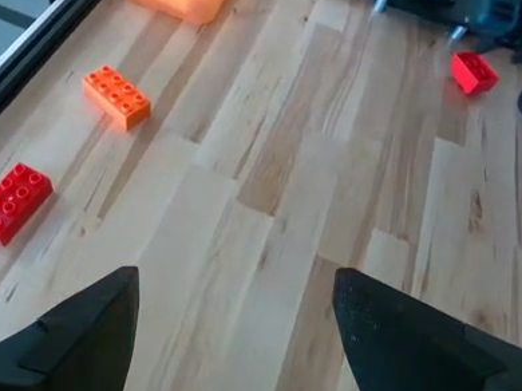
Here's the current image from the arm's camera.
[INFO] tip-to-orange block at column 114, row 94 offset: Left 3.8 inches, up 0.9 inches, forward 12.6 inches.
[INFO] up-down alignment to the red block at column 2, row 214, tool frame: Down 2.4 inches.
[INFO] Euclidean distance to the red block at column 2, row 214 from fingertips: 11.2 inches.
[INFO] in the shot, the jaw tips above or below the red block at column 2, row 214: Below.
